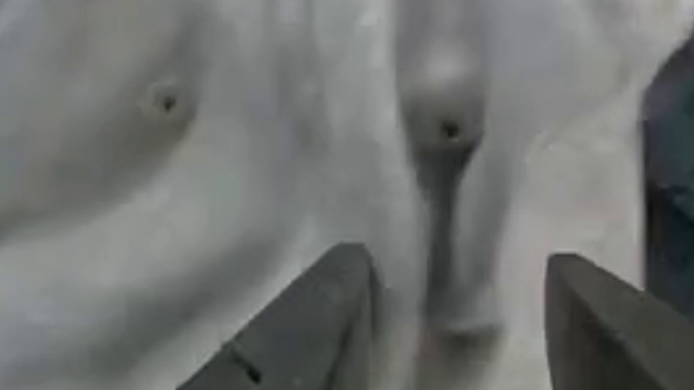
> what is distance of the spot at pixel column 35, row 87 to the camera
12.5 centimeters
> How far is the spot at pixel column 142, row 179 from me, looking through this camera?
13.0 centimeters
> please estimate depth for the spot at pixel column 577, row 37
11.4 centimeters
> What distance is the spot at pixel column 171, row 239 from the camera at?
12.9 centimeters
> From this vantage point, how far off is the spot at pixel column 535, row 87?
11.6 centimeters
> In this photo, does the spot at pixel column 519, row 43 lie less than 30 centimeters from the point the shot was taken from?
yes
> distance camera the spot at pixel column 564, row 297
9.6 centimeters
